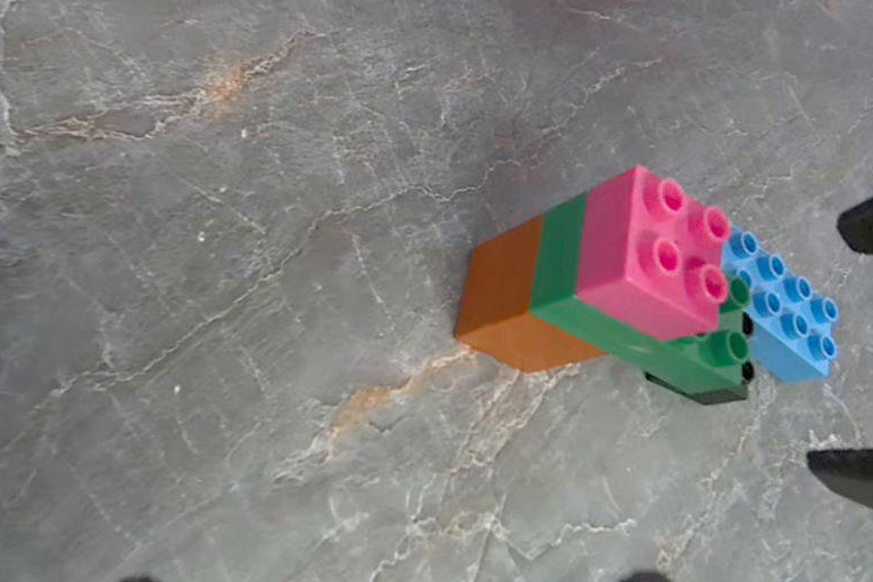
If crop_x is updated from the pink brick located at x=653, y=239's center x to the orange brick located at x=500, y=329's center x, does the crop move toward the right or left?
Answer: left
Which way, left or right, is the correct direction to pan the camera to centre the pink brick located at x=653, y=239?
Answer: right
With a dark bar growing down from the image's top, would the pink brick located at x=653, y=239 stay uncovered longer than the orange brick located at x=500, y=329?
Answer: no
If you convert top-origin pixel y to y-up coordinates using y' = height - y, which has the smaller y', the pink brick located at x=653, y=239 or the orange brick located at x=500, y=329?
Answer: the orange brick
